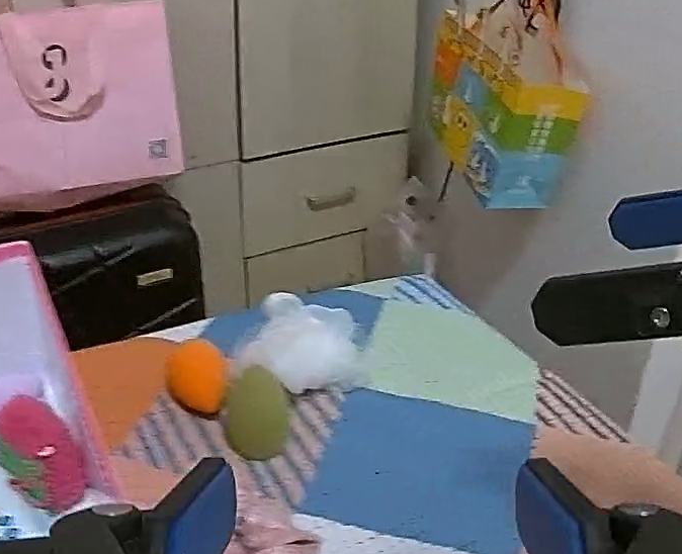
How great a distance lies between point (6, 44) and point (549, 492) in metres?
0.996

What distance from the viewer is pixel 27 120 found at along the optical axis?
933mm

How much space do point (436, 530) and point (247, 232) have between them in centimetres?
99.5

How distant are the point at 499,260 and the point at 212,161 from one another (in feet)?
1.669

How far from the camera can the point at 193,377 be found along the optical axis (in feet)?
1.522

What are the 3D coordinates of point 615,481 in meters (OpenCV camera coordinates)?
(0.165, 0.123, 0.423)

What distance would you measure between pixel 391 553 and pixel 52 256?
71.6cm

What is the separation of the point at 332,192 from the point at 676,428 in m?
0.734

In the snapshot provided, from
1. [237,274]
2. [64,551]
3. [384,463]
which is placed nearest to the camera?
[64,551]

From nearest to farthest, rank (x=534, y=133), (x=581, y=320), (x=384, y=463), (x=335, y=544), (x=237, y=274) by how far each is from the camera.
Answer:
(x=581, y=320)
(x=335, y=544)
(x=384, y=463)
(x=534, y=133)
(x=237, y=274)

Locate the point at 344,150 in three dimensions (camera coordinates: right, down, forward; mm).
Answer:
(6, -232, 1367)

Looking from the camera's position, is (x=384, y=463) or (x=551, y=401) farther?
(x=551, y=401)

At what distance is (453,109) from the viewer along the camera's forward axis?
3.632ft

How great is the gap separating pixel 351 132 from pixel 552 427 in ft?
3.165

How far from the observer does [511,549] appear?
37.7cm

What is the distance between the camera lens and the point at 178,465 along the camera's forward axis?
0.432 meters

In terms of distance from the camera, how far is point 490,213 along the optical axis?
1260 mm

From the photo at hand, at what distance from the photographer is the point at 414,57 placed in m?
1.352

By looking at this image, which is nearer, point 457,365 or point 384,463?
point 384,463

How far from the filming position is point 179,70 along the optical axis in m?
1.136

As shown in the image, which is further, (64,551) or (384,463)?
(384,463)

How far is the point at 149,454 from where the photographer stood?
439mm

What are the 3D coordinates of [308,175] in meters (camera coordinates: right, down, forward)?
(-0.059, -0.183, 1.350)
